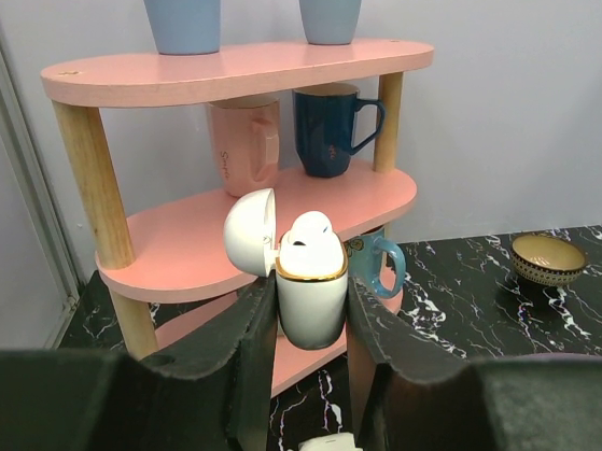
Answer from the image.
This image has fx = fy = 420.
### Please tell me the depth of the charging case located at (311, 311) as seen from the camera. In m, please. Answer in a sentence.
The depth is 0.125 m.

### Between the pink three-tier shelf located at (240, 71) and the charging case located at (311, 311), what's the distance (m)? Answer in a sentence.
I get 0.242 m.

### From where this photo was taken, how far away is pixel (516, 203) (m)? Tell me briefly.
Estimated at 0.781 m.

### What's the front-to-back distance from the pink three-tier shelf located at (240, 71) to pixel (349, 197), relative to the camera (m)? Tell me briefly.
Roughly 0.189 m farther from the camera.

